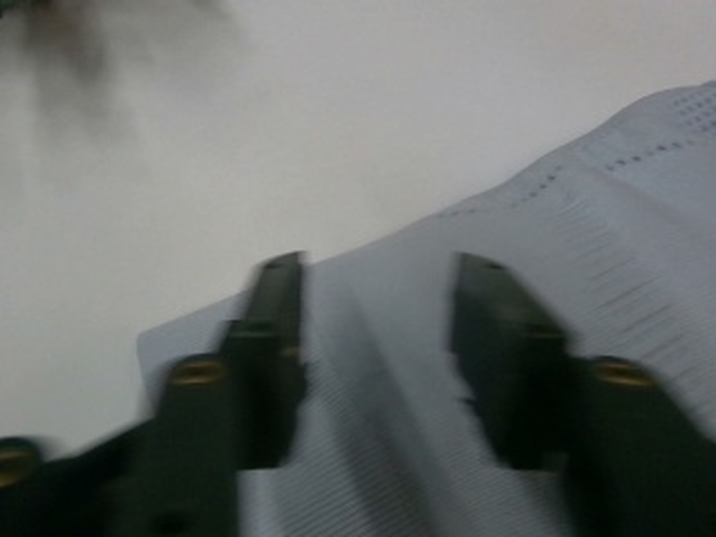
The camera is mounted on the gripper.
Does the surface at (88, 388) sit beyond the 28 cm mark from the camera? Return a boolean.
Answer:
false
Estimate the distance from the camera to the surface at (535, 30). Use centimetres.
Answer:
28.2 cm
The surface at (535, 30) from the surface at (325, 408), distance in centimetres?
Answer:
24.6 cm
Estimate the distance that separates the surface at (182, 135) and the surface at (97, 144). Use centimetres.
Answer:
4.4 cm
